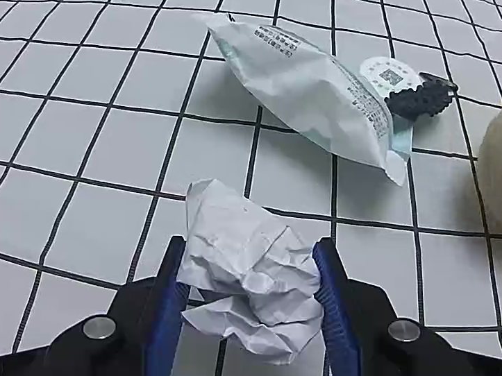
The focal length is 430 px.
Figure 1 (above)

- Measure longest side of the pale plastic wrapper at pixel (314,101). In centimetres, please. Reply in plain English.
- 11.0 cm, roughly.
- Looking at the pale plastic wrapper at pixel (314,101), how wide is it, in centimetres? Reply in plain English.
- Somewhere near 3.5 cm.
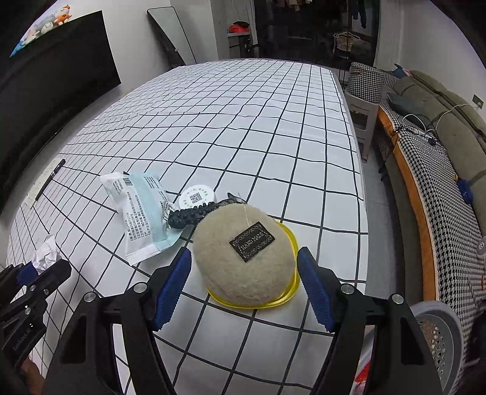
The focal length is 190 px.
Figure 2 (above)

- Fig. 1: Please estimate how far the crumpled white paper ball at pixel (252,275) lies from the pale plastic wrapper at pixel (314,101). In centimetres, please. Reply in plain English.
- My estimate is 9.2 cm.
